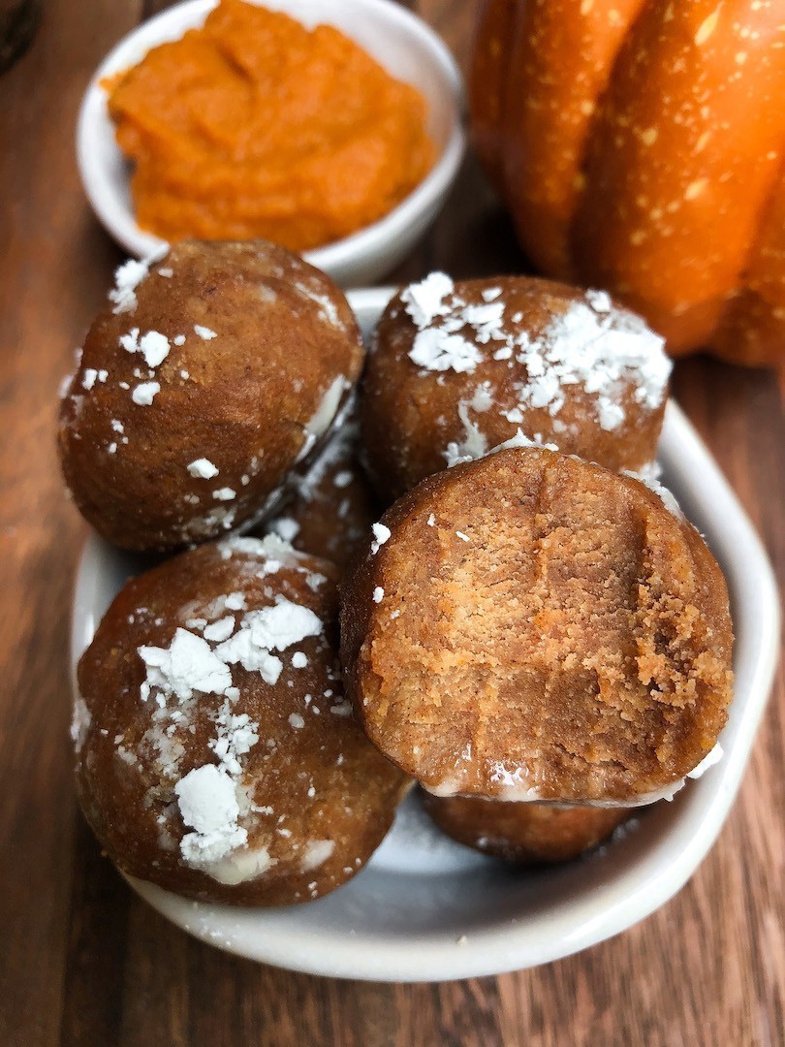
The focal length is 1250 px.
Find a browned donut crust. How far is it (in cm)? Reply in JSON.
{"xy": [539, 633], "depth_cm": 12.1}
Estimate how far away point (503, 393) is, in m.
0.134
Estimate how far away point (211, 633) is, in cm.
13.1
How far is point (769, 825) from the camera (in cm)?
16.1
